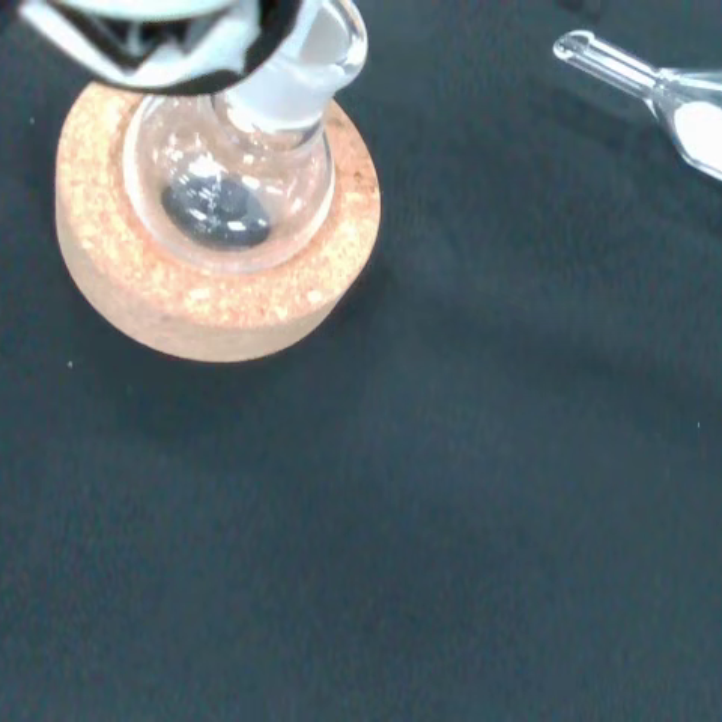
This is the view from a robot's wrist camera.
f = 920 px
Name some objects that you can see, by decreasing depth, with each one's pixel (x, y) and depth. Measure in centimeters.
- round cork ring: [170, 306]; 21.6 cm
- clear glass flask: [238, 179]; 21.2 cm

